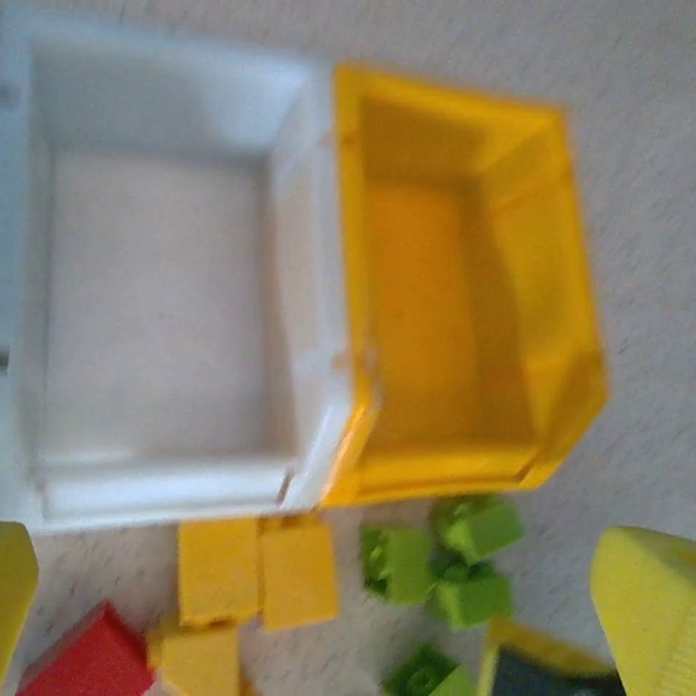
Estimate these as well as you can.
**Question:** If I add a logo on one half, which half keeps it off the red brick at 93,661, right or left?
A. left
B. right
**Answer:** B. right

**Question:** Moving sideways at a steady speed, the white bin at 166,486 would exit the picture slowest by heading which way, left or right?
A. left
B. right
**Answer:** B. right

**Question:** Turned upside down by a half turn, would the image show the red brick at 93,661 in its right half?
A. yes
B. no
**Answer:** A. yes

